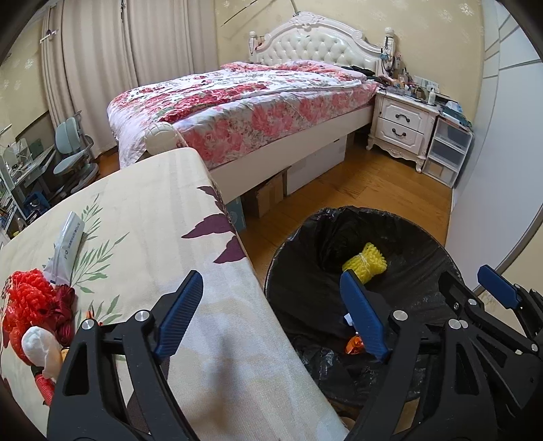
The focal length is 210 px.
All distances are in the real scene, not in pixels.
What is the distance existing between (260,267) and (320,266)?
616 mm

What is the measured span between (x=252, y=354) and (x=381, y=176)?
1.531m

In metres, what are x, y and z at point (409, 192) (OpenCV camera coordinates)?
(0.947, -0.187, 1.222)

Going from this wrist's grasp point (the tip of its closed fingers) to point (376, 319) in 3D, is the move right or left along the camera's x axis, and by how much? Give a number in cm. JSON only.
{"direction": "right", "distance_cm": 4.3}

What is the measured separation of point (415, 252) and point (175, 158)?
0.408 m

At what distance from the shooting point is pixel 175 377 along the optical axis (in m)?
0.097

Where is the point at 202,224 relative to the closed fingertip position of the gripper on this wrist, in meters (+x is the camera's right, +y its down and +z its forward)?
(-0.069, -0.030, 0.068)

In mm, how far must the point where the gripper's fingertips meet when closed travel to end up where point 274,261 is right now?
111

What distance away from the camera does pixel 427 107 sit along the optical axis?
105.6 centimetres

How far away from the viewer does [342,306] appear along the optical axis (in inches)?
11.49

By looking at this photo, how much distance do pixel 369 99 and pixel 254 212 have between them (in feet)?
3.967

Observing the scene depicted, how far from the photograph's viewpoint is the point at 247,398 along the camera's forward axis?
0.093 m

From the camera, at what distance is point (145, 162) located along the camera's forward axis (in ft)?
1.002

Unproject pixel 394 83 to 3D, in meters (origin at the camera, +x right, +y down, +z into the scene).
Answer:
(1.043, -1.150, 1.278)

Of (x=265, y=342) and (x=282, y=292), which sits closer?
(x=265, y=342)

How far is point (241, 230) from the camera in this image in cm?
103.5

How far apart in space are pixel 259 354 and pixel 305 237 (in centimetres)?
18.1

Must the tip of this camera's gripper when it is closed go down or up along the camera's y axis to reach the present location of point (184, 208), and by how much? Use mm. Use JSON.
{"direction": "up", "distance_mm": 46}

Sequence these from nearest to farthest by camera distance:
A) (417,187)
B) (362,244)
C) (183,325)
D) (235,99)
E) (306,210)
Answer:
(183,325) < (362,244) < (235,99) < (306,210) < (417,187)

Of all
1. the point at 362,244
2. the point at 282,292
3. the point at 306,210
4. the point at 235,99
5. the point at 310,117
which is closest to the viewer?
the point at 282,292

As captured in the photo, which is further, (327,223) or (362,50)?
(362,50)

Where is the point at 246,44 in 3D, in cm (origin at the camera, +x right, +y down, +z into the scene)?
(-36.6, -251.1, 223.1)

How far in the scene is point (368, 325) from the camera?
2.97 inches

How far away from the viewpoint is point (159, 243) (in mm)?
179

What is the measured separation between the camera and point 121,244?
0.177 meters

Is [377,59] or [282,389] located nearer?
[282,389]

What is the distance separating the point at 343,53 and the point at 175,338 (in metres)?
2.329
